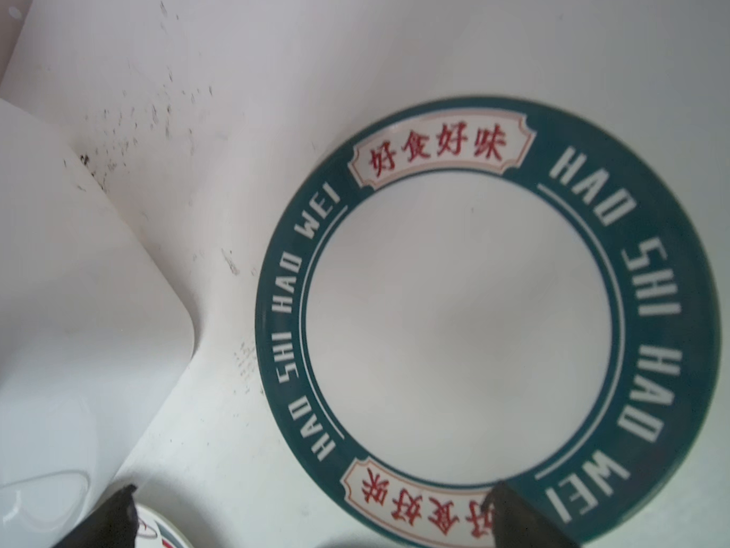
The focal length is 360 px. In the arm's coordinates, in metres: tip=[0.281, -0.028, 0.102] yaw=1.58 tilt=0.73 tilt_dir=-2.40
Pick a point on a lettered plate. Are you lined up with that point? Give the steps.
Lettered plate: at (458, 342)
Going straight down, the gripper lands at: (409, 420)
Error right in the picture ≈ 0.023 m
Error up in the picture ≈ 0.037 m
Picture right, in the arm's axes = (cos(yaw), sin(yaw)) = (cos(1.58), sin(1.58)) = (-0.009, 1.000)
Picture up, in the arm's axes = (-sin(yaw), cos(yaw)) = (-1.000, -0.009)
Move = error right · picture right + error up · picture up = 0.023 · (-0.009, 1.000) + 0.037 · (-1.000, -0.009) = (-0.037, 0.023) m
Target = tip + move = (0.281, -0.028) + (-0.037, 0.023) = (0.244, -0.005) m
Distance to move = √((-0.037)² + 0.023²) = 0.044 m
Lined up (within 0.02 m)? 0.044 ≥ 0.02, so no
